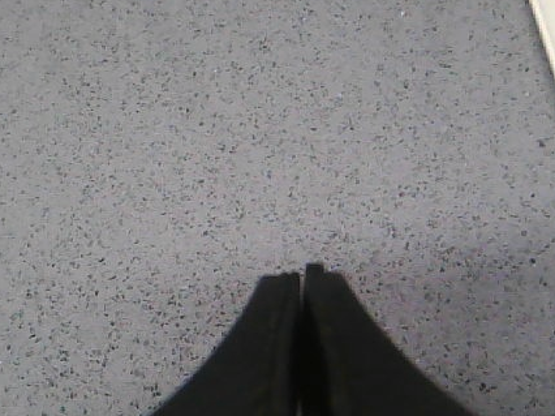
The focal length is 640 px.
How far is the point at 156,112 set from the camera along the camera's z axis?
14.63 inches

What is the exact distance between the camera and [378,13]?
0.36 m

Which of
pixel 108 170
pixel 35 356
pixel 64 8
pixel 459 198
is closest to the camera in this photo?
pixel 459 198

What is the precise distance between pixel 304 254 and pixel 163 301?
0.07 meters

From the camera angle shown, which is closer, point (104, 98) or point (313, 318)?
point (313, 318)

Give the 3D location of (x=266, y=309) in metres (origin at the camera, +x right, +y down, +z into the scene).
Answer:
(-0.002, 0.017, 0.108)

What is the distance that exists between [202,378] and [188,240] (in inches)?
10.09

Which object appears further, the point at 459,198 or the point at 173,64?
the point at 173,64

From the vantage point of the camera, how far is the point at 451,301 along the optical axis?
299mm

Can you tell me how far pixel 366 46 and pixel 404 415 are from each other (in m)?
0.31

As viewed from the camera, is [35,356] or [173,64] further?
[173,64]

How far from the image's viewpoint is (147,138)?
0.37 meters

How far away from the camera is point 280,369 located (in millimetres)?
88

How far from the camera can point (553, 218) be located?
30.2 centimetres

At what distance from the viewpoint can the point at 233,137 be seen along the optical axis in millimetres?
355

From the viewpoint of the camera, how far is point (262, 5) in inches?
15.06

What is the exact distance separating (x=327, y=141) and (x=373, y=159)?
27mm

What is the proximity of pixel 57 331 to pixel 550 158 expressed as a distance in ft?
0.86

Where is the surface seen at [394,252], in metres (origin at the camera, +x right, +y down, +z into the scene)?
(0.057, 0.022, 0.313)

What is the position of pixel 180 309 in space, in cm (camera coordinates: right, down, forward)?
(-4.9, 5.1, 32.7)

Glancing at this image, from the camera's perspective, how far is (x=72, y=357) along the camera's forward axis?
331mm

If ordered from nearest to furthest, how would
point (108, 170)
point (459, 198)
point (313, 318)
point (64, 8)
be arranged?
point (313, 318), point (459, 198), point (108, 170), point (64, 8)

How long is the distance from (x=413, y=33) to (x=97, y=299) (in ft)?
0.73
